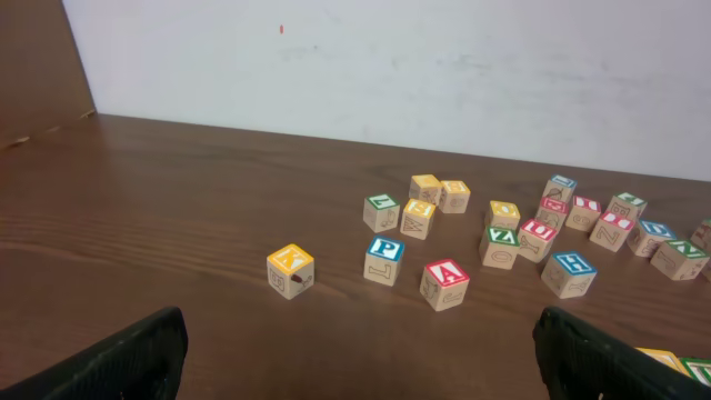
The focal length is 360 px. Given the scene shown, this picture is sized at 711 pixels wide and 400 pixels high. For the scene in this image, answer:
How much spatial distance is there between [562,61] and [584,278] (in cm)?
35.2

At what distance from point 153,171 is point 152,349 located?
46.8 centimetres

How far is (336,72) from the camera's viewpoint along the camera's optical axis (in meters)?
0.569

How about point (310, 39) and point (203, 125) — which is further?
point (203, 125)

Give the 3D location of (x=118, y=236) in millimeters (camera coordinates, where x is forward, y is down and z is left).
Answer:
(366, 37, 245)

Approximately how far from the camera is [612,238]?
1.315 feet

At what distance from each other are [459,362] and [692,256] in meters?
0.281

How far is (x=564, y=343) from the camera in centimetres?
7.9

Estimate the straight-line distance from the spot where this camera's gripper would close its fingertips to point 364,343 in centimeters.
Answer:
20.1

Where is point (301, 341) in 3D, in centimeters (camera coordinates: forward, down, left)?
(27.9, 10.9, 4.4)

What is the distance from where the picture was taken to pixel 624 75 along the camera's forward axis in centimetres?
52.5

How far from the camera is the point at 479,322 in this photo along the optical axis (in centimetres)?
30.6

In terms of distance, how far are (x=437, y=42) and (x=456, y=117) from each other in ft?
0.389

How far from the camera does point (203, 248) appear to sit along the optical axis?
1.184 feet

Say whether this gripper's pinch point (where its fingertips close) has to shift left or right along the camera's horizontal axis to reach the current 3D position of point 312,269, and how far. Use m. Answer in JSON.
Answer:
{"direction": "left", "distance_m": 0.039}

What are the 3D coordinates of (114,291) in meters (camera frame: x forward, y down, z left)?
(0.305, 0.078, 0.208)

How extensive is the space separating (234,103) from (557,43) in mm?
509

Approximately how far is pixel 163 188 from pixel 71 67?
0.343 metres

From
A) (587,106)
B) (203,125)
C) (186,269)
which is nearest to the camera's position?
(186,269)

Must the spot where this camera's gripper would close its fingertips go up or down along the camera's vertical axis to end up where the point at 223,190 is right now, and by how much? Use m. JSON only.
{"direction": "up", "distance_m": 0.046}

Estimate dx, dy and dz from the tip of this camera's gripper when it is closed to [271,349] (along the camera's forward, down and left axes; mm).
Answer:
(175, 78, 64)

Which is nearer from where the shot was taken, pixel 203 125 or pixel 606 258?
pixel 606 258

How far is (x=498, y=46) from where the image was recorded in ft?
1.720

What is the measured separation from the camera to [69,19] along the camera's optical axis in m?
0.577

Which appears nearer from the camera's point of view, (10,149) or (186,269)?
(186,269)

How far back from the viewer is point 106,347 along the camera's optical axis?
0.234 ft

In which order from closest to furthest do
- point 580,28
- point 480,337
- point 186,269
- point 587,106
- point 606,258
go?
point 480,337, point 186,269, point 606,258, point 580,28, point 587,106
